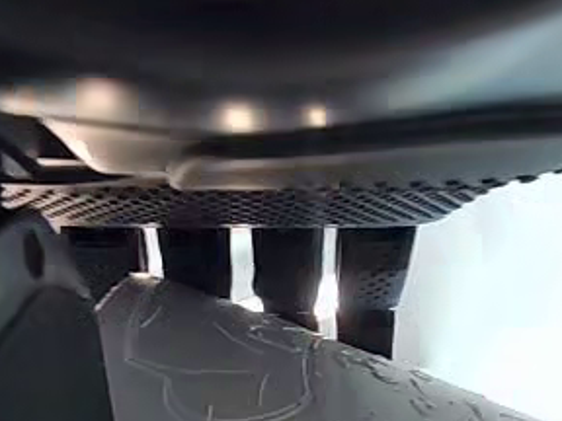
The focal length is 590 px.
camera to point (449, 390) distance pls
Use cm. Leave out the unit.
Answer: 10.1
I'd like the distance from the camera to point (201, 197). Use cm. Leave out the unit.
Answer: 7.3
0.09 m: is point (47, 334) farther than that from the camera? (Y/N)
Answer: N
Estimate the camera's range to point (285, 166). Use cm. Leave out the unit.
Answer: 6.3
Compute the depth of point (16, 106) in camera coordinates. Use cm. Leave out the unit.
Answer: 5.5
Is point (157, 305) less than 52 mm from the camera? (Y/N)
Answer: N
